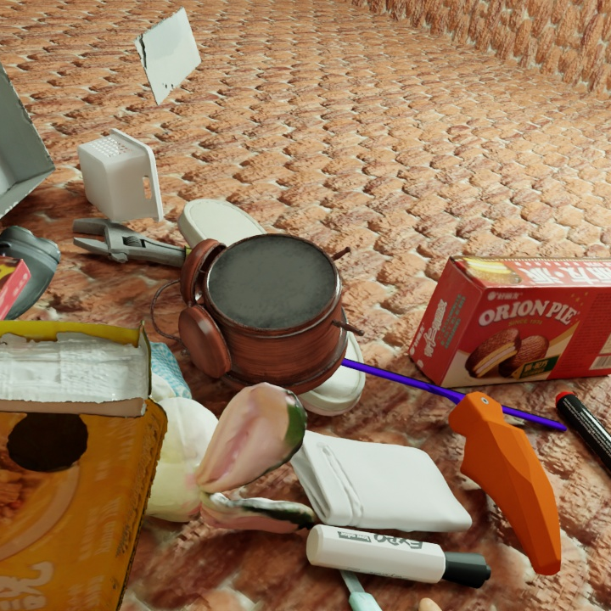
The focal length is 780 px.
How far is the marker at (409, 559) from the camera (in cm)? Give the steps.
Edges: (306, 543), (490, 573)
Real span across the view: about 12.0 cm
Apparent span = sqrt((490 - 306)^2 + (573 - 543)^2) = 186 px
Distance = focal length * real span / apparent span = 780 * 12.0 / 186 = 50.3 cm
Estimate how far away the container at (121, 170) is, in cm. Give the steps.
Edges: (118, 129), (118, 223)
Real span across the view: about 10.0 cm
Apparent span = 223 - 129 = 94 px
Distance = focal length * real span / apparent span = 780 * 10.0 / 94 = 83.0 cm
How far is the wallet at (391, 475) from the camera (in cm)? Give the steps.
Edges: (297, 477), (459, 502)
Real span across the view: about 11.6 cm
Apparent span = sqrt((459 - 297)^2 + (502 - 477)^2) = 164 px
Distance = focal length * real span / apparent span = 780 * 11.6 / 164 = 55.2 cm
